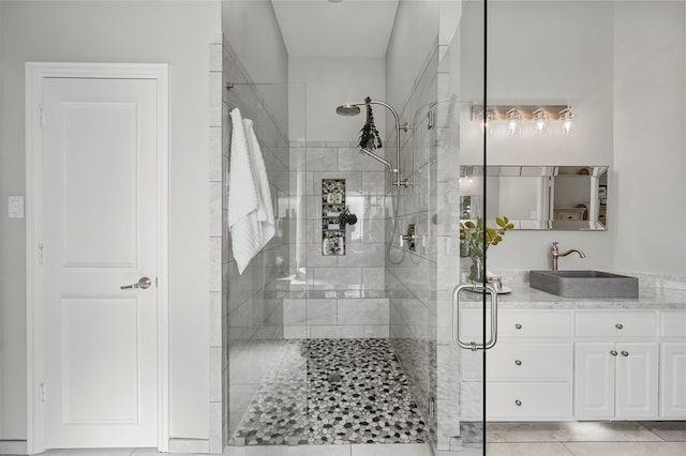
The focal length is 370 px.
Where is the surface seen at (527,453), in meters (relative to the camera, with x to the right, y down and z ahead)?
(1.00, 1.22, 2.00)

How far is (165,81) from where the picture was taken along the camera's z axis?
2.00 metres

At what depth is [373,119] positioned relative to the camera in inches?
154

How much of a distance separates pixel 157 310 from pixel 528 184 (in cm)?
259

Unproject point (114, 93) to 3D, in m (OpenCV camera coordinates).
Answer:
(-1.25, -0.73, 2.01)

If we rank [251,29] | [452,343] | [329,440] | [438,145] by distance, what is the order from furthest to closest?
[251,29], [329,440], [438,145], [452,343]

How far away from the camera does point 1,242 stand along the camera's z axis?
2016 mm

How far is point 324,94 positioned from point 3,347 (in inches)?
141

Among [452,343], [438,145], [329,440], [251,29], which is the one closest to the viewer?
[452,343]

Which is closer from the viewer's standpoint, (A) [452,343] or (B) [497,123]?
(A) [452,343]

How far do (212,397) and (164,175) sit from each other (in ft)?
4.05

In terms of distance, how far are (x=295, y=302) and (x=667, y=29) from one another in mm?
2988

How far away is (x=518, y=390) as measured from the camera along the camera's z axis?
2125mm

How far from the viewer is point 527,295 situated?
2.27 m

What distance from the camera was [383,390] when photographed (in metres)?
2.67

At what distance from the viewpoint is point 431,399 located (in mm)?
1951

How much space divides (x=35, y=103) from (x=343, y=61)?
312 cm

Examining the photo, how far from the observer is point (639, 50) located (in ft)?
8.26

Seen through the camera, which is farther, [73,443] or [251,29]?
[251,29]

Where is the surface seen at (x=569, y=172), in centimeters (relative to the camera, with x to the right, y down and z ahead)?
(164, -40, 267)

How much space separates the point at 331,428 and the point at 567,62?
2.95 metres

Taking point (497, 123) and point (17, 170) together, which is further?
point (497, 123)

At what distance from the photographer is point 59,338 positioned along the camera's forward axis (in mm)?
2021
